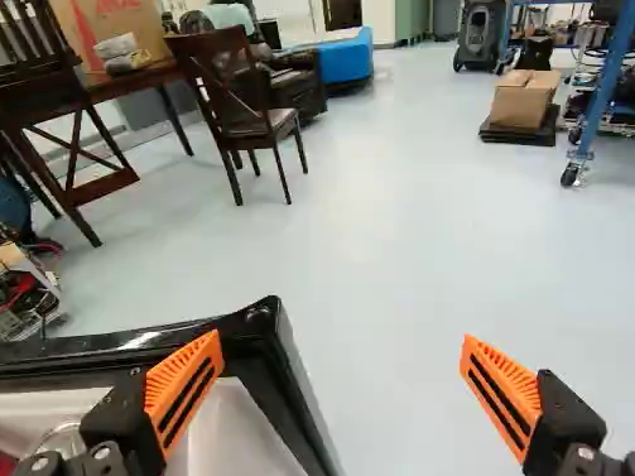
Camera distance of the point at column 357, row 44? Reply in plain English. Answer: Seen from the camera, the point at column 357, row 44 lies at a depth of 3.55m.
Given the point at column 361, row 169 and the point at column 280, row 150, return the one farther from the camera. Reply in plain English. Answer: Looking at the point at column 361, row 169 and the point at column 280, row 150, the one further back is the point at column 280, row 150.
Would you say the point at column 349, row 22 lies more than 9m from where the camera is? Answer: No
